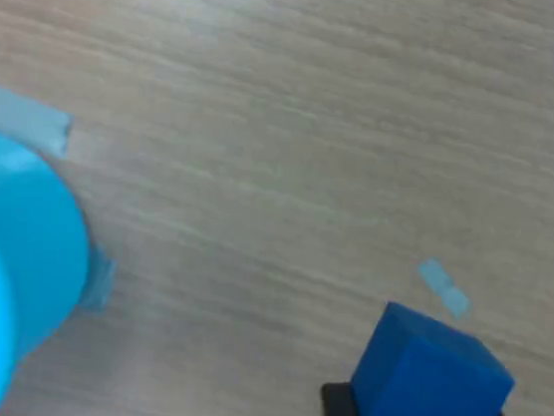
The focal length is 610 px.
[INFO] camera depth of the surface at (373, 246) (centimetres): 22
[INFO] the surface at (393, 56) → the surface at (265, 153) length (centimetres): 5
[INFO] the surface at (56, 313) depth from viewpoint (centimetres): 20
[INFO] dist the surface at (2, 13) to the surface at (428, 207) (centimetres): 16
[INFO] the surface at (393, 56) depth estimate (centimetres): 20
